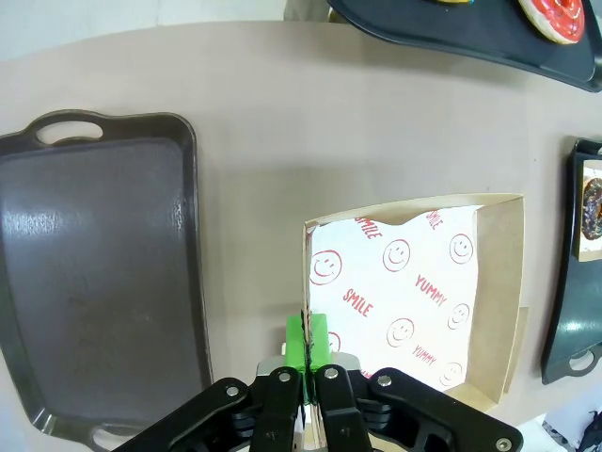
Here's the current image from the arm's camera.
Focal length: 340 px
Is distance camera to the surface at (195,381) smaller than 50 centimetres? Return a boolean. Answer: True
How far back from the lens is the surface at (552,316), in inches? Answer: About 16.1 inches
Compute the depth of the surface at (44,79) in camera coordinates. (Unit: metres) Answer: About 0.277 metres
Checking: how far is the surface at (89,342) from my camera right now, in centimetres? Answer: About 32.4 centimetres
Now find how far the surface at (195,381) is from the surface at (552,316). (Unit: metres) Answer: About 0.511 metres
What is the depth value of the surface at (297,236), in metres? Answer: About 0.342 metres
